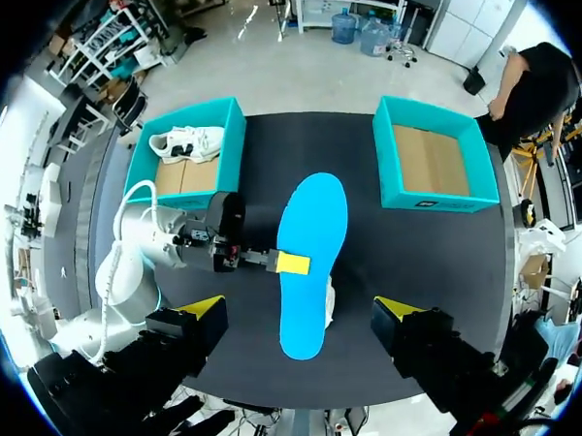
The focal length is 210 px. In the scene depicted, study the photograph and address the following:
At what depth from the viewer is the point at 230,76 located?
1.699 m

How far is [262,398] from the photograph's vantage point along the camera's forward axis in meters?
0.461

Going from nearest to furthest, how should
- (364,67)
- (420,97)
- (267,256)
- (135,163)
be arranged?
(267,256) → (135,163) → (420,97) → (364,67)

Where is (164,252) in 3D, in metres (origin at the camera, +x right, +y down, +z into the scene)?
(-0.188, 0.049, 0.257)

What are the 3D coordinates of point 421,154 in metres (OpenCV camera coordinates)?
(0.417, -0.211, 0.538)

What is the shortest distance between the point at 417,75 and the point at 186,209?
2468mm

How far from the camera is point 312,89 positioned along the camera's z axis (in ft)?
5.055

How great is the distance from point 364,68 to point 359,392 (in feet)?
7.902

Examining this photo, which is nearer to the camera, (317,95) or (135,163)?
(135,163)

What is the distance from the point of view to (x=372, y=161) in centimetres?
55.8

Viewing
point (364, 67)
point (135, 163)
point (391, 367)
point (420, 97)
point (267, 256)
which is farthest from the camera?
point (364, 67)

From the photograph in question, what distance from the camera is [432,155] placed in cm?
53.4

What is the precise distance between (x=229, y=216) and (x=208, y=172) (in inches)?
16.06

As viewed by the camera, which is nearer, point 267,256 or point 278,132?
point 267,256

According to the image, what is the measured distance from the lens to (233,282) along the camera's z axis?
540 millimetres

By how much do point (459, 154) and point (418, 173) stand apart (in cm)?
23.4

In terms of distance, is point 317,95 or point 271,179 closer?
point 271,179

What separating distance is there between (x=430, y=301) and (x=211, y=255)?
59.2cm

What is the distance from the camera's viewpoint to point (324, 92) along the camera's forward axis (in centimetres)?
152.4

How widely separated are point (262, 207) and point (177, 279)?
36.5cm

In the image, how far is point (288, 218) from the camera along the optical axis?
0.894 feet

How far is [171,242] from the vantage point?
250mm

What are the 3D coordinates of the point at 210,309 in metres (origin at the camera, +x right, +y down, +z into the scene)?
(-0.039, 0.044, 0.086)
